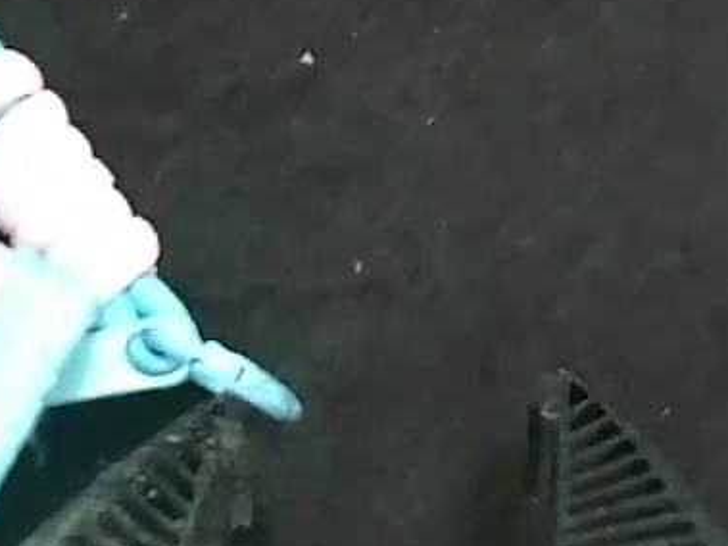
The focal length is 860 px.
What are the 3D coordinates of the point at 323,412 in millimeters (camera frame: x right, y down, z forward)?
(-6, 22, 136)

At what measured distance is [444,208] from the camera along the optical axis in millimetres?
141

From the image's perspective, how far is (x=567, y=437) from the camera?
11.5 cm

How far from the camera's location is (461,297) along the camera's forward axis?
14.1 cm

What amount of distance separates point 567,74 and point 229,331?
70 millimetres

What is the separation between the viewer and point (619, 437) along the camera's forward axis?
0.113 m

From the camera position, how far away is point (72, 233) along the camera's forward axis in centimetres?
12.0

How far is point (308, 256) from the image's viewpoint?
0.136m

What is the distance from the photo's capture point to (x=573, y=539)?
0.322 feet

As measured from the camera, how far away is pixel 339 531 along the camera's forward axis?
136 millimetres

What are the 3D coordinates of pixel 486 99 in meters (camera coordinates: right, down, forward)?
(0.020, -0.028, 0.143)

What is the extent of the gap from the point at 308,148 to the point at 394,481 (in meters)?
0.055

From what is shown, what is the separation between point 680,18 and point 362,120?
0.187 feet

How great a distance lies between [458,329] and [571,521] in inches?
1.79

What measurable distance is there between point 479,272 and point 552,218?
0.016 metres

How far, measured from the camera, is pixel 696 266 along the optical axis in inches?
5.91

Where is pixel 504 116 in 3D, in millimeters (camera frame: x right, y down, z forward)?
(23, -26, 143)

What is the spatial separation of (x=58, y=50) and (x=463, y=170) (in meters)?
0.064
